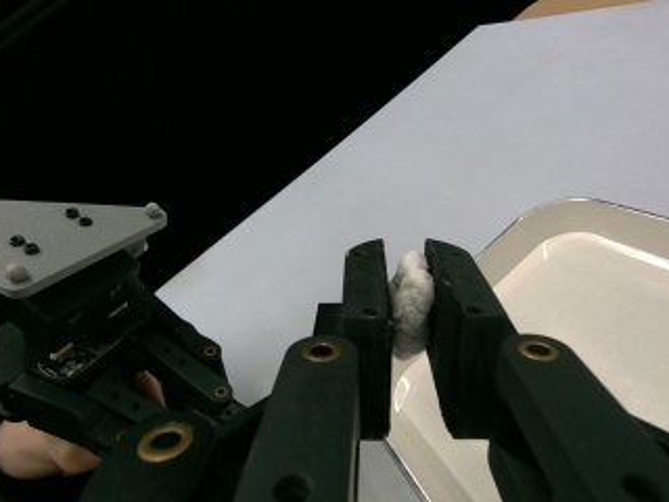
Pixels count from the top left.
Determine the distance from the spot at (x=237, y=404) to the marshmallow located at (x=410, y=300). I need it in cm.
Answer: around 13.8 cm
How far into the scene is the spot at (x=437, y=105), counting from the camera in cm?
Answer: around 45.9 cm
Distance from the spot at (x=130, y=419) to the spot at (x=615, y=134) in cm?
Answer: around 29.8 cm
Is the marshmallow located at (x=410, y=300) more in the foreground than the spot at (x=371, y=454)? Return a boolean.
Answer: true
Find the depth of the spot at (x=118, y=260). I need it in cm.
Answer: around 18.7 cm
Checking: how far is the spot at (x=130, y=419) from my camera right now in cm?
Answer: around 18.2 cm
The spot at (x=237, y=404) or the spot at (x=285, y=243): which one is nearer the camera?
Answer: the spot at (x=237, y=404)
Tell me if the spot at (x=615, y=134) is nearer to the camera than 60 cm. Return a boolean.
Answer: true
